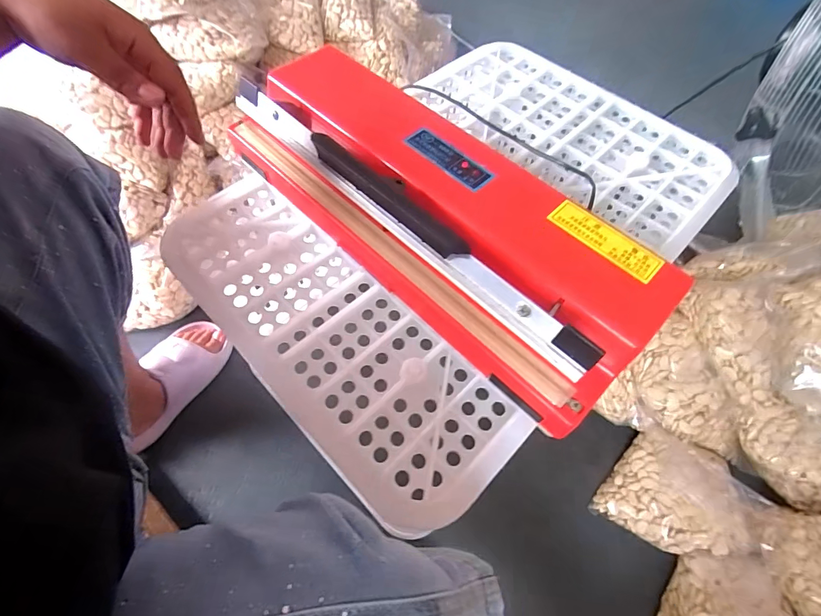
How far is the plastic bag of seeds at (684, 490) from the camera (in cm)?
56.5
